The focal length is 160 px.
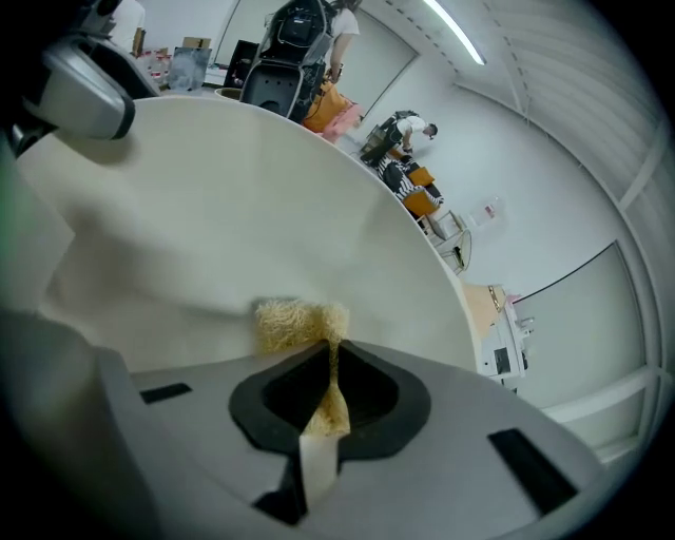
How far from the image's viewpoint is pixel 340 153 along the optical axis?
0.113 metres

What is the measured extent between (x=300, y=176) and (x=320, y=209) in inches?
1.32

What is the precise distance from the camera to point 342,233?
0.150m

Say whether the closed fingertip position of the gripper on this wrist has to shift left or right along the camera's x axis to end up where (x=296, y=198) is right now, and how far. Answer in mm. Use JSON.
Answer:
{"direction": "left", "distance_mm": 29}

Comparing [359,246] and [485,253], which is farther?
[485,253]

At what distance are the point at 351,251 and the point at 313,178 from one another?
7.4 centimetres

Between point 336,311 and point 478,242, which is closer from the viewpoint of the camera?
point 336,311

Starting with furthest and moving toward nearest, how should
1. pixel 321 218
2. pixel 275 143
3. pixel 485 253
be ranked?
1. pixel 485 253
2. pixel 321 218
3. pixel 275 143

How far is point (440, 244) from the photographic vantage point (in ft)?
6.479

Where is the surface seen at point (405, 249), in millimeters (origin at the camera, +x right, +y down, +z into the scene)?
(57, -12, 126)

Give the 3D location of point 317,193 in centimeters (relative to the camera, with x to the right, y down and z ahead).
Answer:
(-1.7, -6.2, 13.1)

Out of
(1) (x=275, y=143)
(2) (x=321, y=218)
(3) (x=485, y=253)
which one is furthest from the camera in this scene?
(3) (x=485, y=253)

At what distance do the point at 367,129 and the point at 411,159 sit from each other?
4.139ft

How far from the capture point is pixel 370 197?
133 mm

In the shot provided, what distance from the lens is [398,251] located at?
0.428 ft

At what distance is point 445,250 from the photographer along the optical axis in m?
2.039

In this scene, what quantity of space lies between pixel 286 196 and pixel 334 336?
0.120 metres

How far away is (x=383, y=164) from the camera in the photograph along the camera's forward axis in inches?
106.79

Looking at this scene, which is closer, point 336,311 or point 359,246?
point 336,311

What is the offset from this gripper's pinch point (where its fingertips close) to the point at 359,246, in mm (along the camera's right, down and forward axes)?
(28, -70, 43)

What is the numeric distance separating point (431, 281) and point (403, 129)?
10.944ft

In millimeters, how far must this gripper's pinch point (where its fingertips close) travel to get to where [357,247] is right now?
86

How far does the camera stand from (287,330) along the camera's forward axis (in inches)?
4.27

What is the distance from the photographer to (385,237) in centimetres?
13.6

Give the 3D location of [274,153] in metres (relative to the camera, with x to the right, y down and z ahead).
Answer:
(-0.050, -0.089, 0.109)

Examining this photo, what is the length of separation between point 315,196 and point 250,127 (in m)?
0.080
